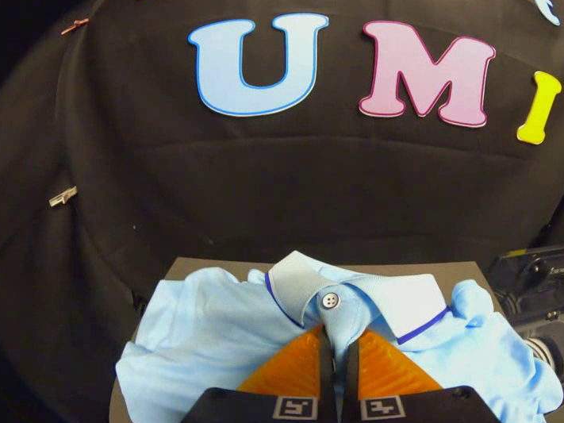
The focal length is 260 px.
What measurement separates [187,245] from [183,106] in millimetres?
501

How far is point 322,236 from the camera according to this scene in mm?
798

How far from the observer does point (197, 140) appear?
62.3 centimetres

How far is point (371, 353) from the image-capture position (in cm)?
9.9

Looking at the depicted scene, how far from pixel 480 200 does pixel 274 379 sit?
0.90m

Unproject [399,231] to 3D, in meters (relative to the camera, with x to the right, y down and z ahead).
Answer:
(0.376, 0.072, 0.775)

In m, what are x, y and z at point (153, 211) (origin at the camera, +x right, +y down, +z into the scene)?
(-0.413, -0.006, 0.758)

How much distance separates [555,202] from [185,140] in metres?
1.38

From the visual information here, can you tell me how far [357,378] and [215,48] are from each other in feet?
2.21

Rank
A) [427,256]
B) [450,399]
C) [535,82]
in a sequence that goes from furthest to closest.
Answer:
[427,256]
[535,82]
[450,399]

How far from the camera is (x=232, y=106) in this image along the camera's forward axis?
56.9 cm

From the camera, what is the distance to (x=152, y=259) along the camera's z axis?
0.89 metres

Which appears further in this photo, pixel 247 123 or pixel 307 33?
pixel 247 123

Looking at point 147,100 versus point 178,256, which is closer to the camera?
point 147,100

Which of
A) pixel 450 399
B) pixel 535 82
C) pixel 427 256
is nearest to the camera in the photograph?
pixel 450 399

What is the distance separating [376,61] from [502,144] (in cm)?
48.7

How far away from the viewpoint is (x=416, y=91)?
52.4 centimetres

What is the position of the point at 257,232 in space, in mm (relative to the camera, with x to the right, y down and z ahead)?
(-77, 74, 796)

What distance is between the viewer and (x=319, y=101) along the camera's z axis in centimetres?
56.4

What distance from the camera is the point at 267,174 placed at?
2.235ft

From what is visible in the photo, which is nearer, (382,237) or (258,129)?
(258,129)

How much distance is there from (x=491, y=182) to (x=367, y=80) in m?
0.55

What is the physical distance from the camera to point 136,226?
795 millimetres
